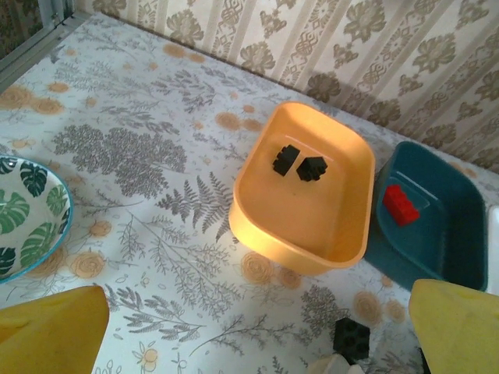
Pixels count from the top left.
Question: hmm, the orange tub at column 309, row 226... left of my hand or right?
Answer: right

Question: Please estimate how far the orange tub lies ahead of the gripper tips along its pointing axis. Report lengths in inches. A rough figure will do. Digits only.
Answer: 11

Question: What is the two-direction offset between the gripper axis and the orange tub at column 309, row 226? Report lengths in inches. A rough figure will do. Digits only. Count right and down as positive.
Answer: [3, 6]

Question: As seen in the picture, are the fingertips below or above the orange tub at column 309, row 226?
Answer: below

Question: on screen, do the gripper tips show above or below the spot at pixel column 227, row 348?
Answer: above

